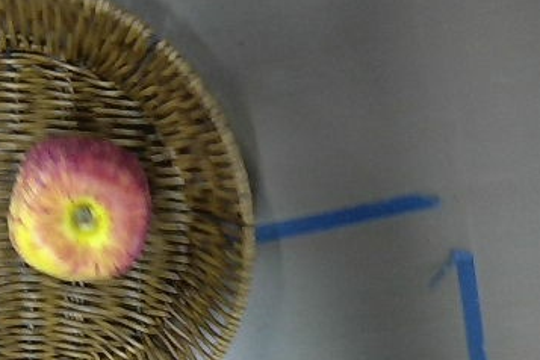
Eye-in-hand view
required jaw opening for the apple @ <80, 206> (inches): 2.6
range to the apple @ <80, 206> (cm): 32.7
